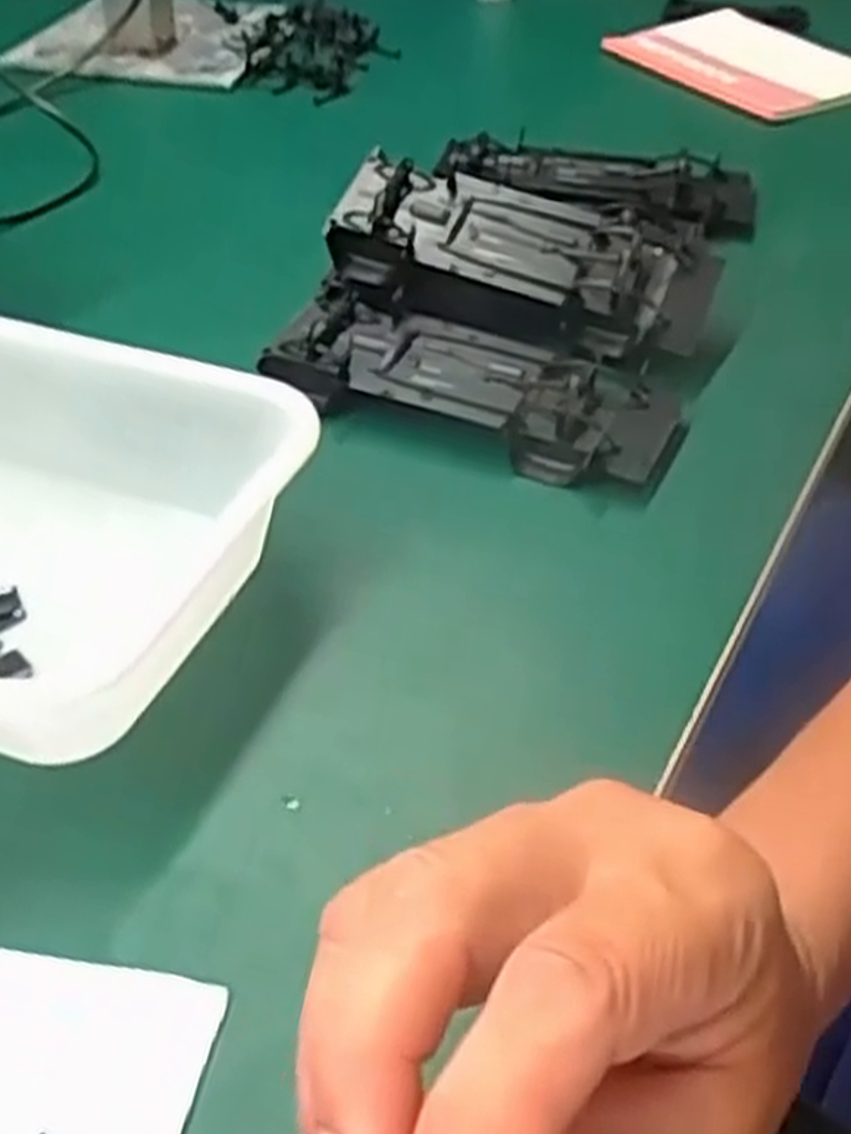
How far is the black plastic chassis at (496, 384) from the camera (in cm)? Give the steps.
Endpoints: (286, 332), (673, 458)
Real size: about 19.3 cm
Size in pixels = sqrt((673 - 286)^2 + (458 - 332)^2) = 407 px
Focal length: about 1170 px
Distance = focal length * real size / size in pixels = 1170 * 19.3 / 407 = 55.5 cm
